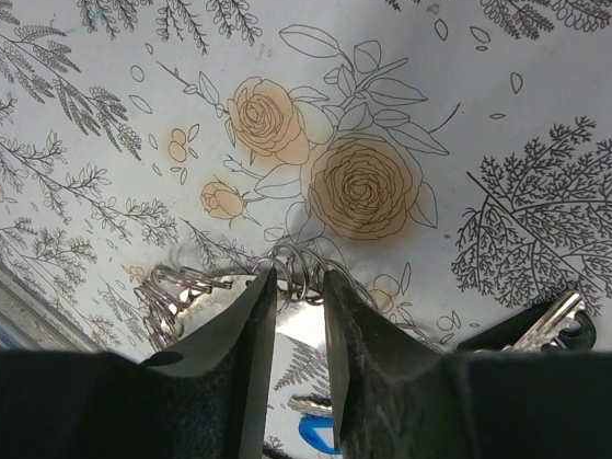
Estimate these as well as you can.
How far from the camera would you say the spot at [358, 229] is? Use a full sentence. Looking through the camera, the spot at [358, 229] is about 15.2 cm away.
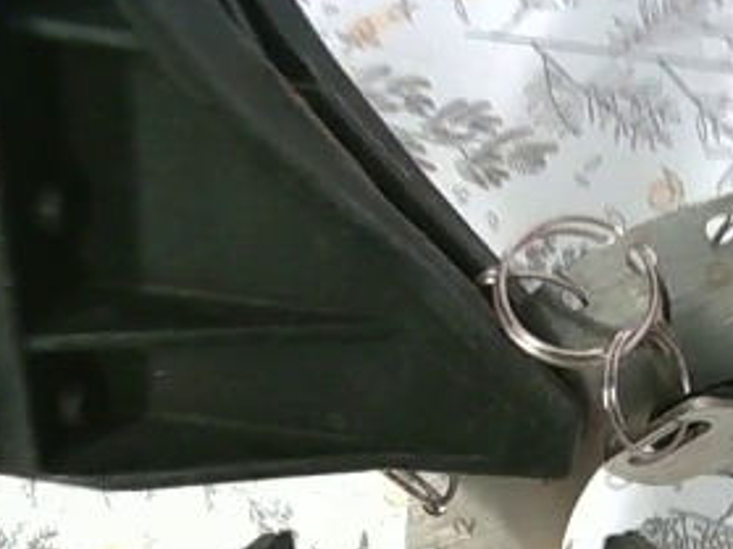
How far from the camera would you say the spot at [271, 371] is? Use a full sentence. Looking through the camera, the spot at [271, 371] is about 14.8 cm away.
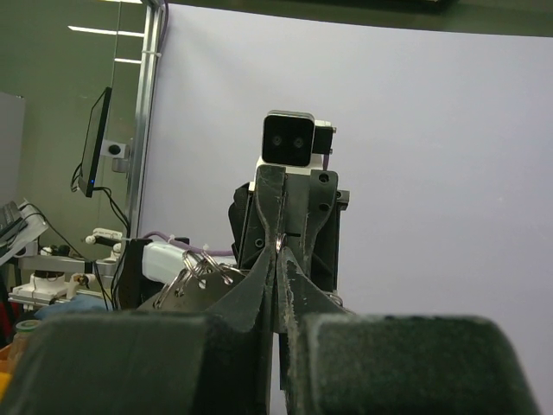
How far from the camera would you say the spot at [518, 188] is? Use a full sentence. Looking through the camera, the spot at [518, 188] is about 71.7 cm away.
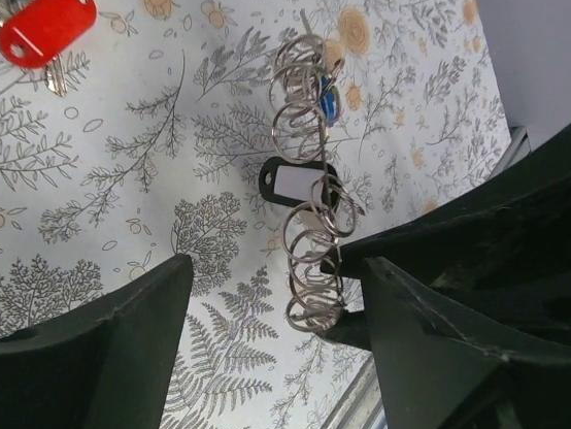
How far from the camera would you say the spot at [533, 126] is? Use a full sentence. Looking through the camera, the spot at [533, 126] is about 58.2 cm away.
